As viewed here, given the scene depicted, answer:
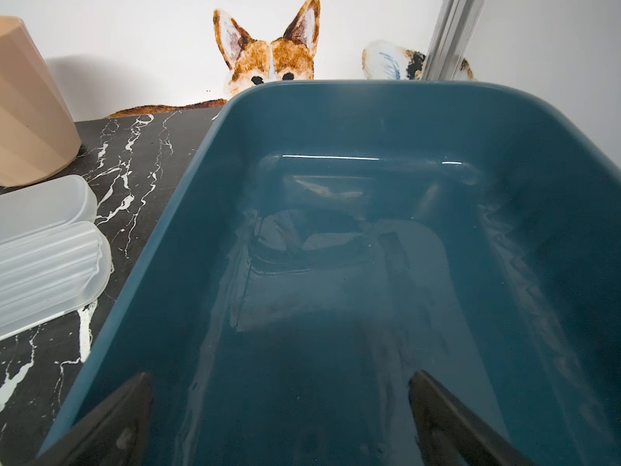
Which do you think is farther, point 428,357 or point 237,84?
point 237,84

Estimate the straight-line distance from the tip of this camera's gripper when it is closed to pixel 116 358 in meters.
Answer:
0.067

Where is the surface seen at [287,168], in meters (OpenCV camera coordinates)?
(-0.024, -0.057, 0.250)

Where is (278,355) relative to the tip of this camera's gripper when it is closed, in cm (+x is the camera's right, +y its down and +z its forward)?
(-1.0, 1.8, 6.4)

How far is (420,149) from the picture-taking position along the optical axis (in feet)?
0.818

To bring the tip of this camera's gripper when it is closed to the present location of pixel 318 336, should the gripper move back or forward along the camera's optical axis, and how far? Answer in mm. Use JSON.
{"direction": "forward", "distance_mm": 73}

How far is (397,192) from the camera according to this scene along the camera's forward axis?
24.4 cm

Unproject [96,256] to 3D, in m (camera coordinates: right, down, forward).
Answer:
(-0.169, 0.017, 0.187)

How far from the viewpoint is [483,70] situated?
378mm

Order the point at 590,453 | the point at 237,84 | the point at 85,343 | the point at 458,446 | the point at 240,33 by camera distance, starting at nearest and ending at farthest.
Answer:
the point at 458,446 < the point at 590,453 < the point at 85,343 < the point at 240,33 < the point at 237,84

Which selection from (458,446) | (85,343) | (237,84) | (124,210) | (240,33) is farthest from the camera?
(237,84)

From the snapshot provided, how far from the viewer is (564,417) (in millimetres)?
146

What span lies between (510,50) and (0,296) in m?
0.550

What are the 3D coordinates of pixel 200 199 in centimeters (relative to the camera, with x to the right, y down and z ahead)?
(-7.1, -2.0, 16.0)

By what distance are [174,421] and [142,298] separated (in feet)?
0.216

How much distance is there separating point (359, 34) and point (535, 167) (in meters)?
0.309

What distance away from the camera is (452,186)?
0.245m

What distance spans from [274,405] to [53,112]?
0.351 m

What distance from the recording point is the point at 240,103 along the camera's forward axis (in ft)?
0.687

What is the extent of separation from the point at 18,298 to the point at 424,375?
0.264 m

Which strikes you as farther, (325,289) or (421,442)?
(325,289)

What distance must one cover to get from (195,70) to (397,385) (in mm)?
443

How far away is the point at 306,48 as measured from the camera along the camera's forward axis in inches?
15.36

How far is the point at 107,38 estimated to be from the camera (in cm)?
33.2

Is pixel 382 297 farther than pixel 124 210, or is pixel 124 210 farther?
pixel 124 210

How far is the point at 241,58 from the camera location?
0.382m

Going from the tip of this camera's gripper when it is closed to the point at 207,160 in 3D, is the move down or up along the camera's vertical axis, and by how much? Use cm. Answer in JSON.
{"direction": "up", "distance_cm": 9.7}
